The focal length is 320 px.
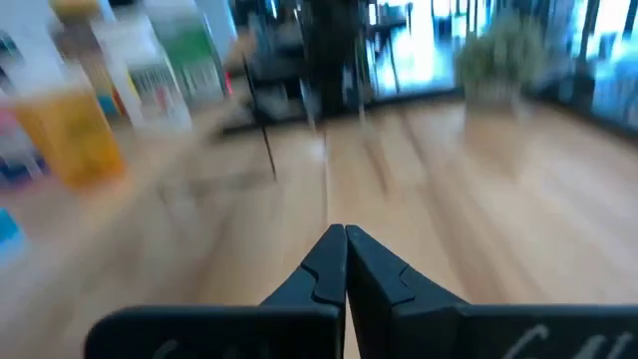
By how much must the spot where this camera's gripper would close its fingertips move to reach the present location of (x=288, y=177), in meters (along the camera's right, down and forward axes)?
(-0.051, -0.026, 0.350)

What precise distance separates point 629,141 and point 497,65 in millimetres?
234

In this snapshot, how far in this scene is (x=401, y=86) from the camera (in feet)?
2.29

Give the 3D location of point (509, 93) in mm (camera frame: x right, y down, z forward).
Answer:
(347, -160, 576)

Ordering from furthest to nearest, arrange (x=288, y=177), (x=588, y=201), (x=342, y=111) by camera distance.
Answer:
1. (x=342, y=111)
2. (x=288, y=177)
3. (x=588, y=201)

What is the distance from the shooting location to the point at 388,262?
7.6cm

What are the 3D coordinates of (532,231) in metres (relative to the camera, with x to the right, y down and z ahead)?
(0.193, 0.044, 0.286)

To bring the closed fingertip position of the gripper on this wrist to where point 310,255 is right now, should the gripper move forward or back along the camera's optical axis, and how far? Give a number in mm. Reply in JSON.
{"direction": "back", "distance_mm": 29}

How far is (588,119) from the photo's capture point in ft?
1.45

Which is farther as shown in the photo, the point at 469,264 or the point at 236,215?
the point at 236,215

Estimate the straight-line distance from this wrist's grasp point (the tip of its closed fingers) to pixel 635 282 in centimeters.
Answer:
25.3

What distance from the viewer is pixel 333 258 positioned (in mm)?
78

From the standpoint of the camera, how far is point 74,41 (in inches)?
12.98

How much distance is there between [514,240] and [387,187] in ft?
0.48

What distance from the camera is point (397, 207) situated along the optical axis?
35.1 centimetres

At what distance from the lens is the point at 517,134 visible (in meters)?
0.45

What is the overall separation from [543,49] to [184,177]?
64.3 cm

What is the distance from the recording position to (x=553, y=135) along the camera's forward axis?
0.42 metres

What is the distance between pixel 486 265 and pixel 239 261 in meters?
0.22

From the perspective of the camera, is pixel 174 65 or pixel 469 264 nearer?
pixel 469 264

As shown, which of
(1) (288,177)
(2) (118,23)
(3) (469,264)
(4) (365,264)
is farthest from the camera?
(1) (288,177)

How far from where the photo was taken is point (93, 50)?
1.105 ft

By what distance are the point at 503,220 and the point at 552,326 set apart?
0.31 meters

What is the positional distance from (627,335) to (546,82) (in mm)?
690

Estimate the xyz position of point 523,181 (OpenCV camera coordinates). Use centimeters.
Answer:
(22.6, 0.0, 35.1)

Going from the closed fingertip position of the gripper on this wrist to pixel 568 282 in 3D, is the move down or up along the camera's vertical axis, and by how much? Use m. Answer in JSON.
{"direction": "down", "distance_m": 0.056}

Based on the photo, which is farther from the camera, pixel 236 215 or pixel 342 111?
pixel 342 111
